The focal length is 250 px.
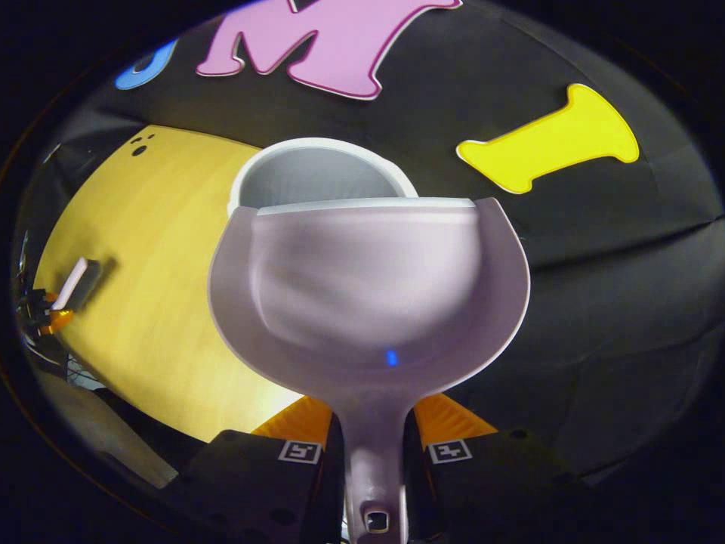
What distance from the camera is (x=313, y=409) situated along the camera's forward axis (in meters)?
0.102

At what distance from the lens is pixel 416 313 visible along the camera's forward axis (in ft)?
0.545

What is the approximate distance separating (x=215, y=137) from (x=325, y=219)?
53.6 cm

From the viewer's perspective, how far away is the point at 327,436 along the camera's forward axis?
0.259 ft

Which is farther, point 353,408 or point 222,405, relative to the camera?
point 222,405

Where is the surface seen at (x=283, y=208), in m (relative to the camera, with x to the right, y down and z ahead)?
(-0.065, -0.058, 0.184)

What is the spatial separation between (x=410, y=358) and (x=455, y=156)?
350 mm

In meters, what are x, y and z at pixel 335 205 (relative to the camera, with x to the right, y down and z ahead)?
(-0.021, -0.058, 0.179)

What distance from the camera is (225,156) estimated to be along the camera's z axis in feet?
1.471

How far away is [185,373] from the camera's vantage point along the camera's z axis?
330 mm

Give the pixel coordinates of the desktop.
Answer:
(145, 248)

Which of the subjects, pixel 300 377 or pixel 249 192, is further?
pixel 249 192

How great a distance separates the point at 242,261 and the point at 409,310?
0.434 feet

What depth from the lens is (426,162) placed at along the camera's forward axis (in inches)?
14.49

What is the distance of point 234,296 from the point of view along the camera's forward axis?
0.498ft

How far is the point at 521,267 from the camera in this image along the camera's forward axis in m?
0.132

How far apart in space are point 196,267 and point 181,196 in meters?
0.201

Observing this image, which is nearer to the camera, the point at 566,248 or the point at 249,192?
the point at 249,192

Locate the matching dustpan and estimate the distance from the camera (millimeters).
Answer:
(371, 295), 172 millimeters

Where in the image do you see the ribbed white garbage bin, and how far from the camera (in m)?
[318, 167], 0.318 m

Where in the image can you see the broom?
[76, 279]
